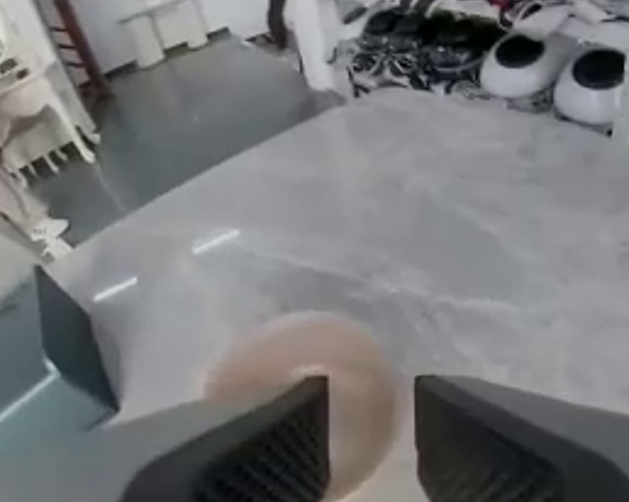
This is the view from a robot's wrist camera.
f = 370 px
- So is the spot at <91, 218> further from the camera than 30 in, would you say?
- yes
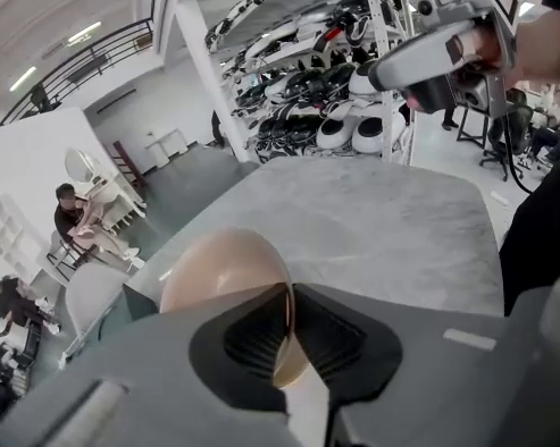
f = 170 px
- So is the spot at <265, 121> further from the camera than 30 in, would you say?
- yes
